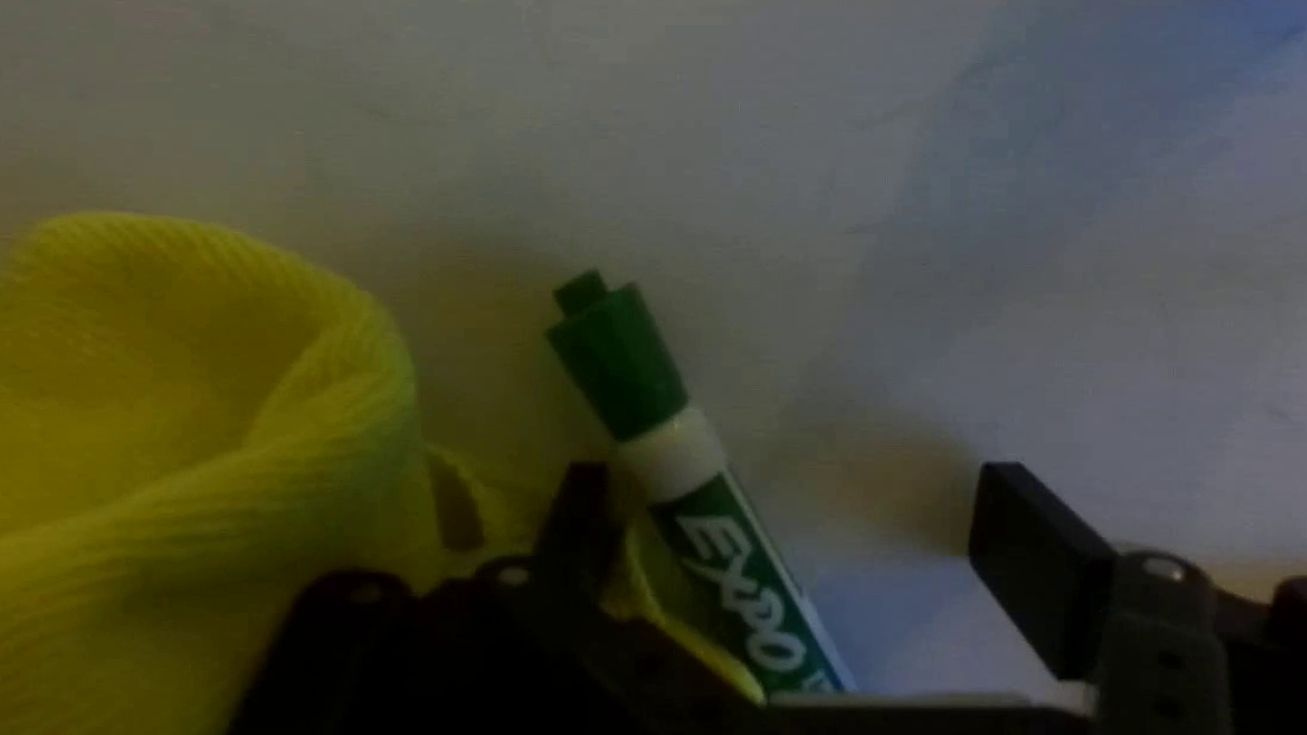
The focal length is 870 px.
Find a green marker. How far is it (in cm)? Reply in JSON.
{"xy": [740, 566], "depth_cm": 14.7}
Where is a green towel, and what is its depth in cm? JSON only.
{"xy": [142, 460], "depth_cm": 12.4}
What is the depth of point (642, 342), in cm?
14.3
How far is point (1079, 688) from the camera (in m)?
0.171
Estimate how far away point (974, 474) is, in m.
0.165
